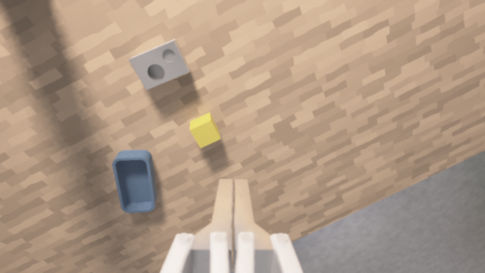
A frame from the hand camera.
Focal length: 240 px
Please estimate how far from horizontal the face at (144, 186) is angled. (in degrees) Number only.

0

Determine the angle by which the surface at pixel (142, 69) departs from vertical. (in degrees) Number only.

90

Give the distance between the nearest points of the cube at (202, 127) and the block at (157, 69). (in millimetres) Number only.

79

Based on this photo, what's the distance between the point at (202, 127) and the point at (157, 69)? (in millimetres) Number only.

109

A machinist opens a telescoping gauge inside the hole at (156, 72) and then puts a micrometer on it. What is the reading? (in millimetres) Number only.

23

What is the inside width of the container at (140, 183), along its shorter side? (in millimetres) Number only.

49

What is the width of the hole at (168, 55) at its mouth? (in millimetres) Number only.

18

